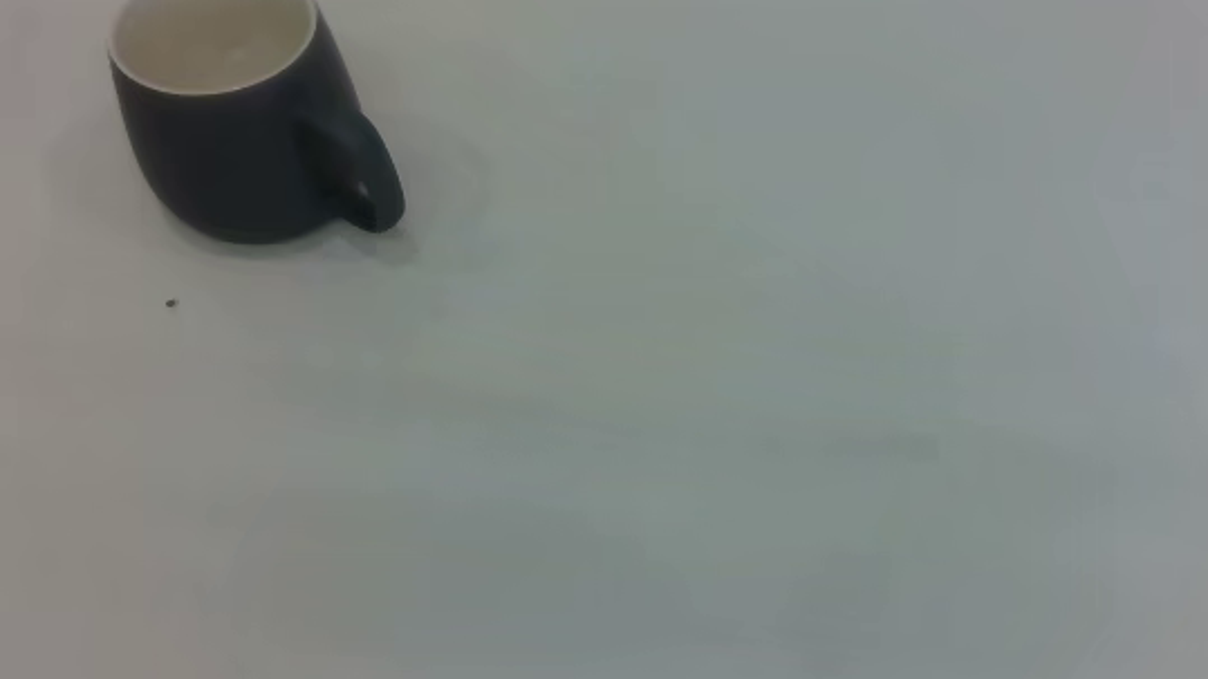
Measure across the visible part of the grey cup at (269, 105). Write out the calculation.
Actual size: about 9.5 cm
Edge pixels: (140, 167), (346, 69)
Apparent size = sqrt((346 - 140)^2 + (167 - 69)^2) = 228 px
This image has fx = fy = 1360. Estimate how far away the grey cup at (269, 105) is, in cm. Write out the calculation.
Distance = focal length * actual size / apparent size = 1360 * 9.5 / 228 = 56.7 cm
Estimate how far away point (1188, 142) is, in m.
0.65
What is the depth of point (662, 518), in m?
0.54
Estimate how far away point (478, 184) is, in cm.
62.2
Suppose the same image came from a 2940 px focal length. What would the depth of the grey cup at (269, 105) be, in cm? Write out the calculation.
Distance = focal length * actual size / apparent size = 2940 * 9.5 / 228 = 122.5 cm
